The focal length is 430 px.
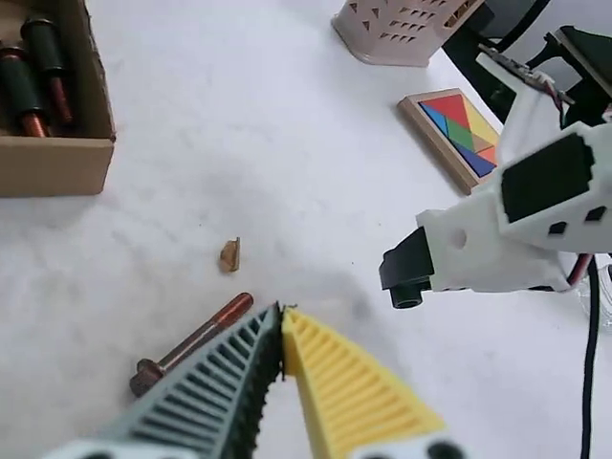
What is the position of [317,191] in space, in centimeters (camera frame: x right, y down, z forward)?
(1.0, -3.1, 34.8)

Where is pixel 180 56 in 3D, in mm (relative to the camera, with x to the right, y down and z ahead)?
(-104, -144, 361)

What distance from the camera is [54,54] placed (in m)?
0.265

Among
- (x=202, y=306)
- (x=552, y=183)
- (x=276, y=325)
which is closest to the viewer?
(x=276, y=325)

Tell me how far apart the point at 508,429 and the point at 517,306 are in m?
0.126

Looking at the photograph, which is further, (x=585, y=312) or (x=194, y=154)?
(x=585, y=312)

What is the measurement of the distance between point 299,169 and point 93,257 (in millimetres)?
176

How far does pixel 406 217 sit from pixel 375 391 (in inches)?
12.05

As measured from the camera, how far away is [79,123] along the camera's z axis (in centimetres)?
26.2

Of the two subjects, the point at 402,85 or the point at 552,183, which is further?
the point at 402,85

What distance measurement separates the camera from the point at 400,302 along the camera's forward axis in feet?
0.867

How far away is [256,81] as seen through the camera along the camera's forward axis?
396mm

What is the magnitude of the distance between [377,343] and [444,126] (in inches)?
12.23

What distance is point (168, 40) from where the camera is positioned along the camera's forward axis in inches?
14.39

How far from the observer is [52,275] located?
0.213 meters

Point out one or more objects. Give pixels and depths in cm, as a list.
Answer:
- small tan chip [230, 254]: 26.4 cm

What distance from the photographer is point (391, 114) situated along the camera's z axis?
0.490m

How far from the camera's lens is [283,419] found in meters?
0.227
